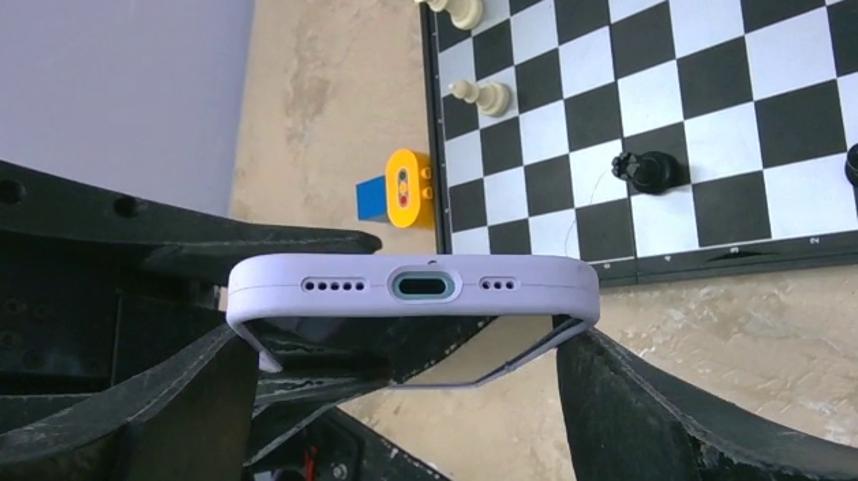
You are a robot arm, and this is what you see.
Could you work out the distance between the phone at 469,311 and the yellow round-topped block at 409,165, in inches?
roughly 14.4in
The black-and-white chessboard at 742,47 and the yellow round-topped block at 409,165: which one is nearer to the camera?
The black-and-white chessboard is nearer the lens.
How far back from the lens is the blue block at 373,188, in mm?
Looks like 499mm.
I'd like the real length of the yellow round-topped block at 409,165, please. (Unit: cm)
I make the yellow round-topped block at 409,165 about 6.1cm.
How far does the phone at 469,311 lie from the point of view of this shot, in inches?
Roughly 4.3in.
